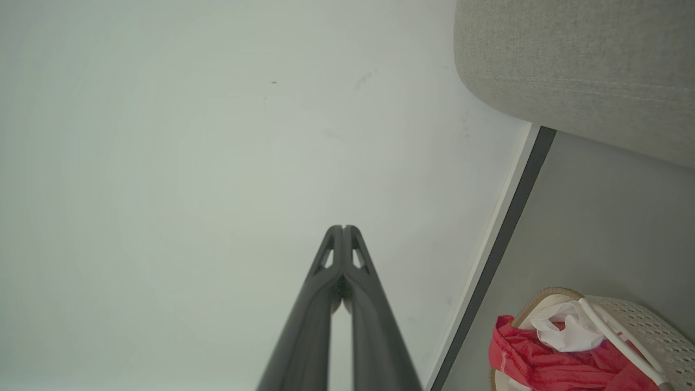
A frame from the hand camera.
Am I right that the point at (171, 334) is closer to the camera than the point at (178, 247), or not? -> Nope.
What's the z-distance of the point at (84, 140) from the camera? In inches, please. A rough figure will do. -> 20 inches.
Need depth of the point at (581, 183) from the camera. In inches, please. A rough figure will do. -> 20 inches.
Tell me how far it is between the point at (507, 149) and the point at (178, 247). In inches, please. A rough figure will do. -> 31 inches.
